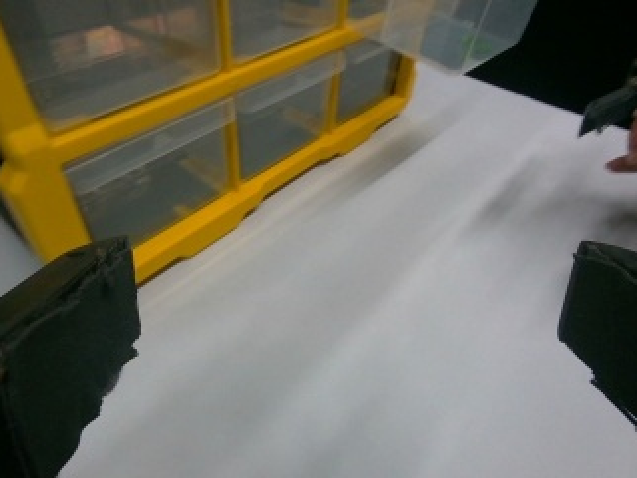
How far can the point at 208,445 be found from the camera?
0.225 metres

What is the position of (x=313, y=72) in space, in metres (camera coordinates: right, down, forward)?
(-0.004, -0.127, 0.331)

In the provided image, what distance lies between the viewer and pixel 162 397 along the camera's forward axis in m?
0.241

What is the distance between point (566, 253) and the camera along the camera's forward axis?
35.4 centimetres

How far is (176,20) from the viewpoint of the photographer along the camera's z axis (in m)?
0.231

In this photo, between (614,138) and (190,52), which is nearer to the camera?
(190,52)

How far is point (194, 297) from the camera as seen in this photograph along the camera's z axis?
0.292 meters

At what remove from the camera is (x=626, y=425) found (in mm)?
255

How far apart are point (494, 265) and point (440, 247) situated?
4.2cm

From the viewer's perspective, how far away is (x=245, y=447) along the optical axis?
22.6 cm

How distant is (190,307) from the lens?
0.286 meters

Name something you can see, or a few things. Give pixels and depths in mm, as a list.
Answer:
- drawn drawer (458, 30): 292 mm

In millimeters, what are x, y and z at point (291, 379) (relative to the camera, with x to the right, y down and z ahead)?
(-16, 83, 256)

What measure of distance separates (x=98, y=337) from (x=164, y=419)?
18.3cm

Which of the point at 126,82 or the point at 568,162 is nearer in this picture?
the point at 126,82

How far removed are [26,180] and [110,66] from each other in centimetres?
7.0

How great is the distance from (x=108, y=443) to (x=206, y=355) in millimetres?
68

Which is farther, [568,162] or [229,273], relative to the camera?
[568,162]
